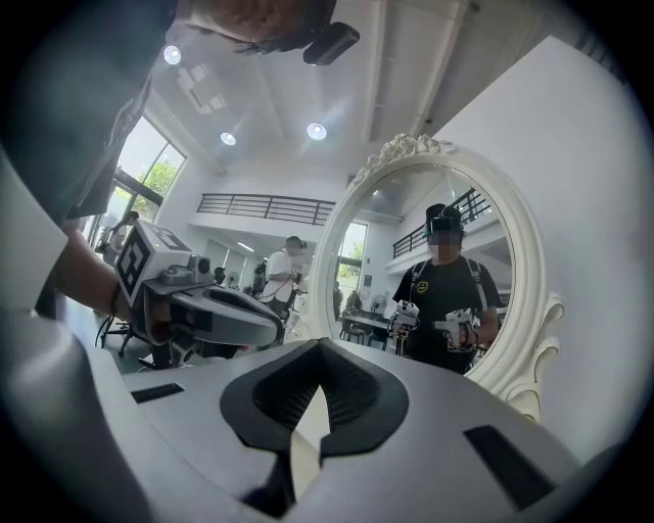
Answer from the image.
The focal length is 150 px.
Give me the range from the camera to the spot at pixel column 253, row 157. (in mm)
4120

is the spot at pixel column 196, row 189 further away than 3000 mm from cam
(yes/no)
Yes.

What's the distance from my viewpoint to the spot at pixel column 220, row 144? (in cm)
340

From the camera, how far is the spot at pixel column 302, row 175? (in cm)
404

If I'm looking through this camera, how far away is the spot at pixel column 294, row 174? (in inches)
160

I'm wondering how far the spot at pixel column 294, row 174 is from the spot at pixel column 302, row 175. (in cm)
25

